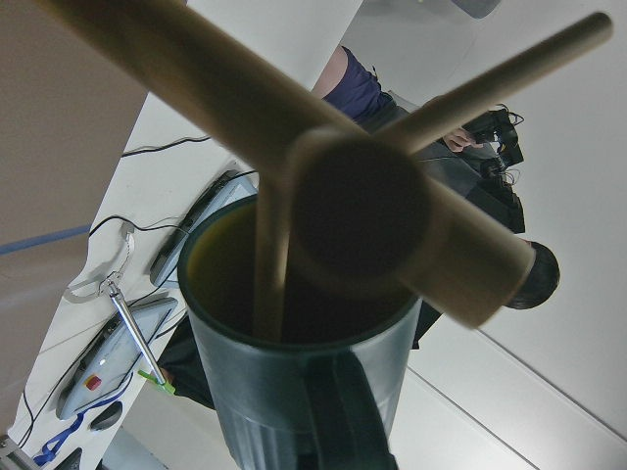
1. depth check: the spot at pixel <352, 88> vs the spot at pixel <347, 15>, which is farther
The spot at pixel <352, 88>.
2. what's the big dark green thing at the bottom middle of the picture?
a mug with a handle
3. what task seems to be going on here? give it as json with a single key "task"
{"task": "putting a wooden mallet into a mug or taking it out"}
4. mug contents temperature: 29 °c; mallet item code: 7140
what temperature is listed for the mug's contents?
the mug's contents are listed at 29 °c.
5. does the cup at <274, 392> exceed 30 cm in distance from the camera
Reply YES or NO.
NO.
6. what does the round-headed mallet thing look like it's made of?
it looks like it's made of wood.
